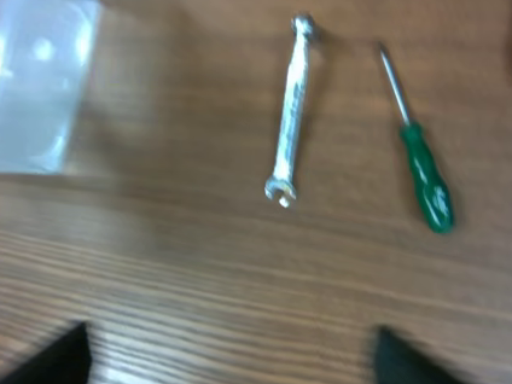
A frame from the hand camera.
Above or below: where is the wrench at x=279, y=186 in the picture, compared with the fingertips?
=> above
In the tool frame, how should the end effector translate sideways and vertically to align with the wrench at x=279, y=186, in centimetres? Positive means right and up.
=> (+3.3, -3.9)
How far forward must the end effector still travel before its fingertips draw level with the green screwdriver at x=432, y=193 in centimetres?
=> 15.3
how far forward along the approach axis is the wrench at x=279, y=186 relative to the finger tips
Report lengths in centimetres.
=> 19.0
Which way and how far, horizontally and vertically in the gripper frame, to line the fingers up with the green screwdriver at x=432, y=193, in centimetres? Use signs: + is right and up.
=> (+12.5, -2.8)
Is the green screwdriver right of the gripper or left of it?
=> right
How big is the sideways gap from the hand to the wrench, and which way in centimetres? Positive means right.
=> +3.3
